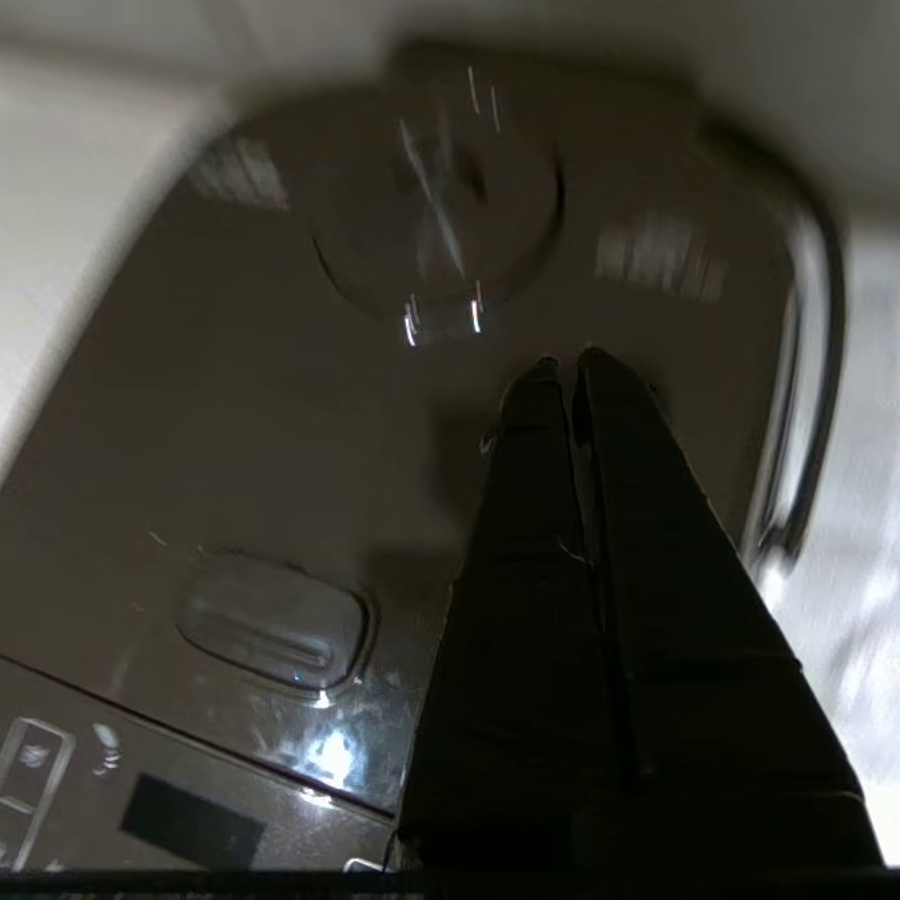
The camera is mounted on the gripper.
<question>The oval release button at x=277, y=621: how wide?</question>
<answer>~3.1 centimetres.</answer>
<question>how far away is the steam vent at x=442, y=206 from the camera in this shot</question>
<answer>~28.7 centimetres.</answer>
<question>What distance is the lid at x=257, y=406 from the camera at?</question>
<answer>~27.3 centimetres.</answer>
